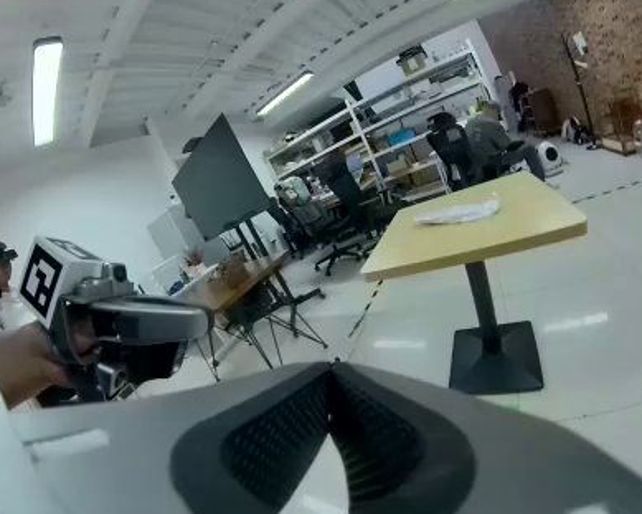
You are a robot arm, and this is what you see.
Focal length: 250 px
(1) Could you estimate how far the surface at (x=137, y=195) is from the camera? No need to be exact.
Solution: 260 centimetres.
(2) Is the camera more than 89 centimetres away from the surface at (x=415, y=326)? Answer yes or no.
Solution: Yes.
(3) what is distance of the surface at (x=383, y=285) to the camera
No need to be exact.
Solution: 211 centimetres.
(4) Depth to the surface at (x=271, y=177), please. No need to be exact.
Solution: 441 centimetres.
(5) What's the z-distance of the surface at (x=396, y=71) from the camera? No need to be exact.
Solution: 498 centimetres.
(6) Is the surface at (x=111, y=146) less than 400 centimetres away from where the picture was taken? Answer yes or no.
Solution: Yes.
